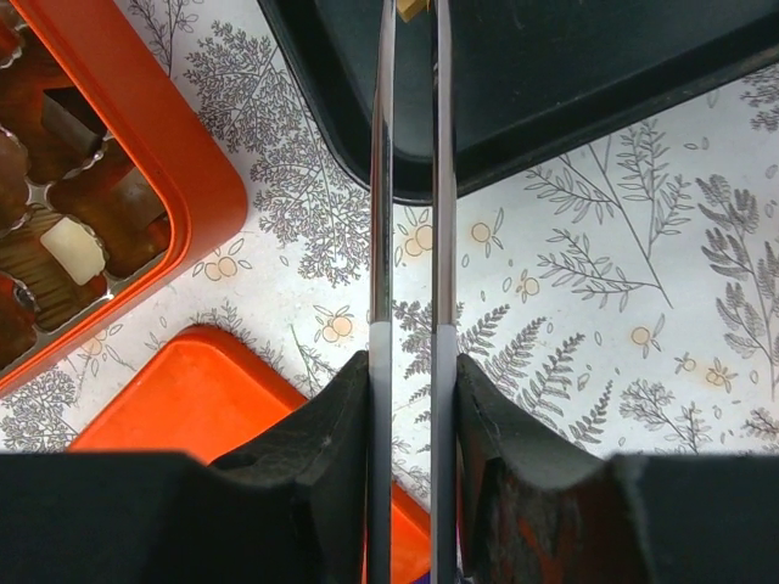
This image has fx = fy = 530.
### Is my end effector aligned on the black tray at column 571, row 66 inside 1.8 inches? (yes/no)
no

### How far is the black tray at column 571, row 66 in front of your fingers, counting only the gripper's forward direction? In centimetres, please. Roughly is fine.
12 centimetres

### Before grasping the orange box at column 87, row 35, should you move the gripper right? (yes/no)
no

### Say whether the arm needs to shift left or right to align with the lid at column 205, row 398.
left

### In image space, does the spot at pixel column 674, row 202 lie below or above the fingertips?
above

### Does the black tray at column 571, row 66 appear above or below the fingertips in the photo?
above

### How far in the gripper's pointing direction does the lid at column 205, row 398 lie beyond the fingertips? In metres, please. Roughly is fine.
0.05 metres

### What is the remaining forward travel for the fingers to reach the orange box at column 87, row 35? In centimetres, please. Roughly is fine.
11 centimetres

